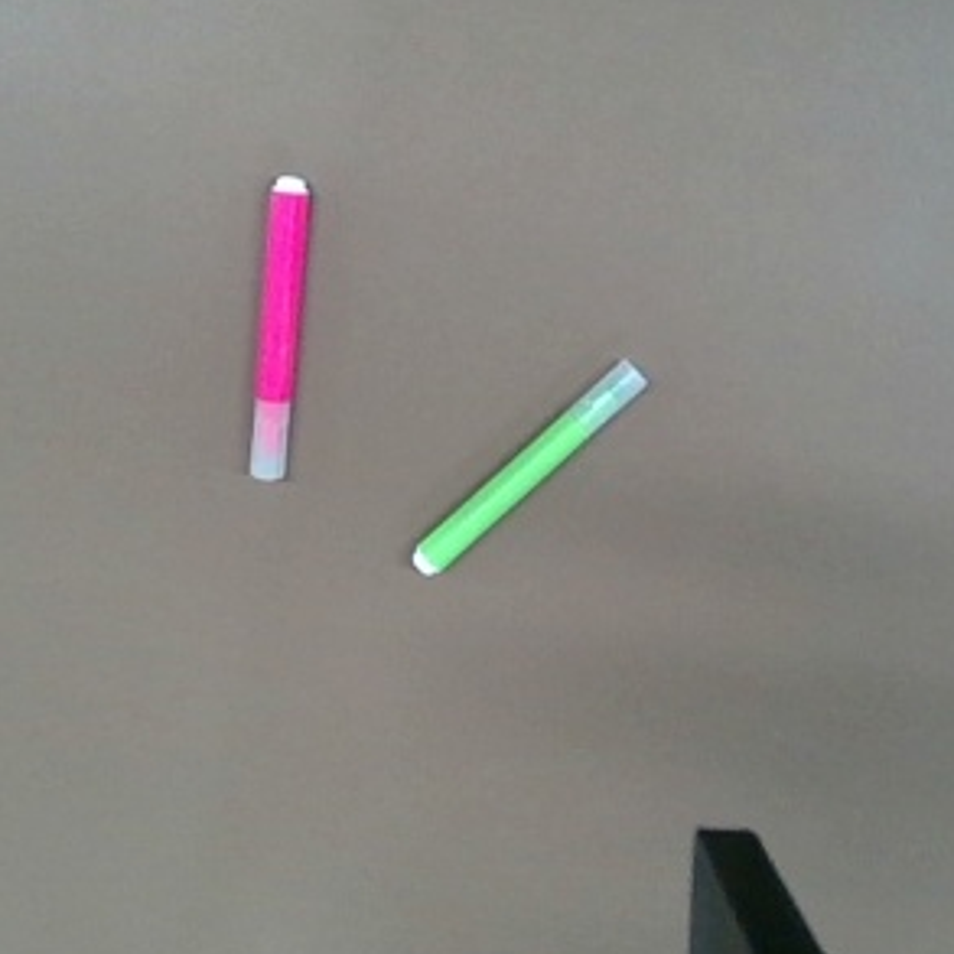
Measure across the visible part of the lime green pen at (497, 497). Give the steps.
Actual size ≈ 13.1 cm
Edges: (419, 569), (636, 372)
Apparent size = sqrt((636 - 419)^2 + (569 - 372)^2) = 293 px
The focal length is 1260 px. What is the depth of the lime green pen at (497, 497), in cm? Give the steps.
Distance from the camera = focal length * actual size / apparent size = 1260 * 13.1 / 293 = 56.3 cm
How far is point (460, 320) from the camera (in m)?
0.557
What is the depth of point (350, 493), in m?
0.571
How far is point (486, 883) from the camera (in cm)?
60.9
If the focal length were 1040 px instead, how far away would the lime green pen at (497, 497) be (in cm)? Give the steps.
Distance from the camera = focal length * actual size / apparent size = 1040 * 13.1 / 293 = 46.5 cm
